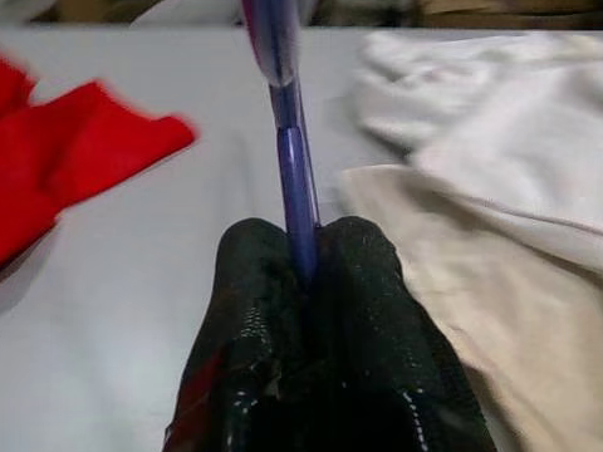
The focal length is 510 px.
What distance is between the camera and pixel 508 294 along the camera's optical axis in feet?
0.74

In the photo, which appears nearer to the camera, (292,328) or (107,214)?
(292,328)

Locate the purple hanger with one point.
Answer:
(294,173)

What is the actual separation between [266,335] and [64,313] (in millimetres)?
188

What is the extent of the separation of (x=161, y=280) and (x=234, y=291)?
180 millimetres

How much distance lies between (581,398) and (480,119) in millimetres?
172

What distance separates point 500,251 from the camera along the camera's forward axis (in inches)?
9.48

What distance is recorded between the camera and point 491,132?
0.29 metres

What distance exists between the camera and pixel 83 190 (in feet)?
0.97

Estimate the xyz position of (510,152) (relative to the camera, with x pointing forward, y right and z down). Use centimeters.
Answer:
(27.7, 11.1, -3.9)

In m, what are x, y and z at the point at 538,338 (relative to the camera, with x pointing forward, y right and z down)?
(0.210, 0.093, 0.044)

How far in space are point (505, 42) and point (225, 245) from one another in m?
0.43

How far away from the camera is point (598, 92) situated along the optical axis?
316 mm

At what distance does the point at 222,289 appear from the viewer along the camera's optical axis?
0.245 feet

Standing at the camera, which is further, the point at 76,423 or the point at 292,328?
the point at 76,423

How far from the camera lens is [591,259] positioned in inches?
8.68

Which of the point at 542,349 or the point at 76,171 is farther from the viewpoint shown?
the point at 76,171

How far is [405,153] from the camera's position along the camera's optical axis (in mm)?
347
